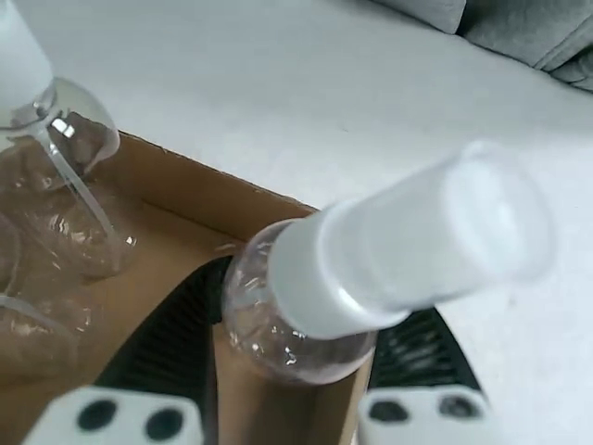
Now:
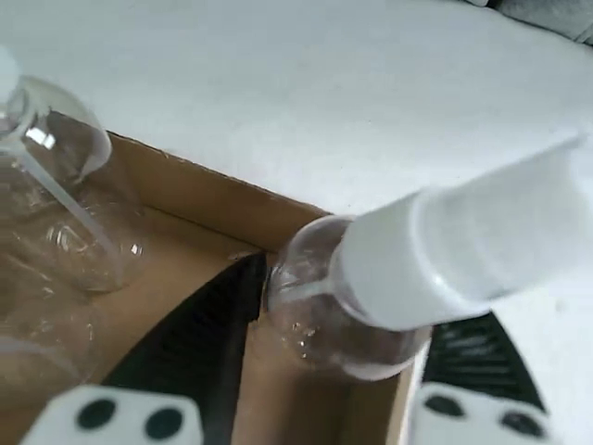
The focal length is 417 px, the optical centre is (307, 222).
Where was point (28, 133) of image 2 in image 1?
[53, 123]
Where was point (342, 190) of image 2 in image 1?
[320, 193]
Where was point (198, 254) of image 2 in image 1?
[188, 246]
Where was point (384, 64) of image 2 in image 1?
[361, 82]
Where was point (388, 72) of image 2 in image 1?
[364, 90]
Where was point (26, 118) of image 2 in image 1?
[53, 110]
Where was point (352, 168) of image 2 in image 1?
[330, 173]
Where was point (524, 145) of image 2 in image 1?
[485, 157]
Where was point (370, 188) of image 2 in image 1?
[345, 192]
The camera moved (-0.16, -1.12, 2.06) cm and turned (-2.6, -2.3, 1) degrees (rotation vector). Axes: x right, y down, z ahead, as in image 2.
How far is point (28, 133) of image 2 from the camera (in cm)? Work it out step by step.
Match in image 1: (53, 123)
Lens distortion: small
Corrected for the turn = (53, 123) rotated by (2.6, 2.3, -1) degrees = (71, 110)
Disparity in x = 71 - 28 = 43 px
Pixels from centre = 71 - 307 = -236 px
Depth = (focal length * move right - pixels from centre * move ahead) / disparity = (417 * (-0.16) - (-236) * 2.06) / 43 = (-66.72 - (-486.16)) / 43 = 419.44 / 43 = 9.8 cm
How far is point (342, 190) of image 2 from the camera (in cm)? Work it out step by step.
Match in image 1: (320, 193)
Lens distortion: small
Corrected for the turn = (320, 193) rotated by (2.6, 2.3, -1) degrees = (336, 173)
Disparity in y = 173 - 190 = -17 px
Pixels from centre = 173 - 222 = -49 px
Depth = (focal length * move down - pixels from centre * move ahead) / disparity = (417 * (-1.12) - (-49) * 2.06) / (-17) = (-467.04 - (-100.94)) / (-17) = -366.1 / (-17) = 21.5 cm
